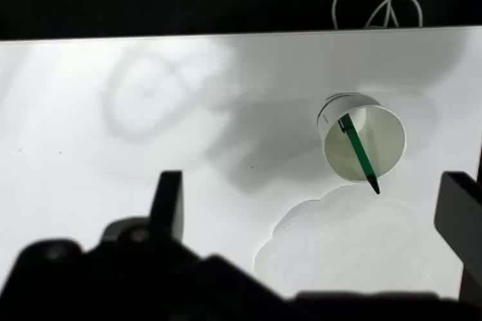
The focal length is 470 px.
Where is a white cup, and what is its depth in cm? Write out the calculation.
Position in the image: (378, 123)
Endpoints: (322, 144), (403, 125)
Apparent span = sqrt((403 - 322)^2 + (144 - 125)^2) = 83 px
Physical span: about 8.8 cm
Distance = focal length * physical span / apparent span = 470 * 8.8 / 83 = 49.8 cm
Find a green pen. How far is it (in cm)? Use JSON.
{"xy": [354, 143], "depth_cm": 52.7}
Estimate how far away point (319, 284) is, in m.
0.684
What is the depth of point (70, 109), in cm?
58.5
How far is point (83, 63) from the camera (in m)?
0.567
